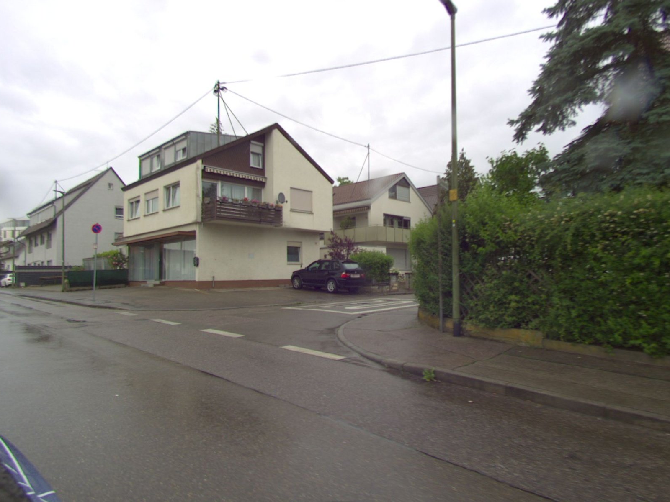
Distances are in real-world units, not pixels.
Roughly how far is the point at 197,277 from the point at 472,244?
17275mm

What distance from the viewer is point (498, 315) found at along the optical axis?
713cm

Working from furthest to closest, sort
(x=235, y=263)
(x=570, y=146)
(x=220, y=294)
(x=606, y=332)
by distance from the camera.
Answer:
(x=235, y=263)
(x=220, y=294)
(x=570, y=146)
(x=606, y=332)

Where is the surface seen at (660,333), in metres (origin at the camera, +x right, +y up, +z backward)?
(4.29, -1.06, -5.43)

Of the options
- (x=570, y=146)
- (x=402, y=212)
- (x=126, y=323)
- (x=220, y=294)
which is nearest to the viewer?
(x=570, y=146)

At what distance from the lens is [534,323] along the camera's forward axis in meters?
6.67

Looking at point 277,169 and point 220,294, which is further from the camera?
point 277,169

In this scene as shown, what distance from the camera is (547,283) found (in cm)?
660

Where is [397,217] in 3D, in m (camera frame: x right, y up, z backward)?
(5.24, 2.75, -35.07)

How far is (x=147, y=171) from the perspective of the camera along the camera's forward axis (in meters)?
27.9

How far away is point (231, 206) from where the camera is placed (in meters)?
21.6

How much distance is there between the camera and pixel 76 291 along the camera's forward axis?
26702 millimetres

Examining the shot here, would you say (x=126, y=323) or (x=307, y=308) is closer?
(x=126, y=323)

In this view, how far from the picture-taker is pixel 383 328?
23079mm

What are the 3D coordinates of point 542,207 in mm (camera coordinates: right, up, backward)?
(3720, 763, -7425)

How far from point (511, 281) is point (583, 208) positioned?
1.55m

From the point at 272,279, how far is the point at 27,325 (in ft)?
48.5

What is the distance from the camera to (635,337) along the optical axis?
5621 millimetres

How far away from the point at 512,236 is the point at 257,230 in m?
19.3

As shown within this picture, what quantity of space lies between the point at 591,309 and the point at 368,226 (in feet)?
93.6

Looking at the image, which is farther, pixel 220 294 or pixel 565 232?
pixel 220 294

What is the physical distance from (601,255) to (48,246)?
5235cm

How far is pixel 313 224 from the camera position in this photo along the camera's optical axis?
26539 mm
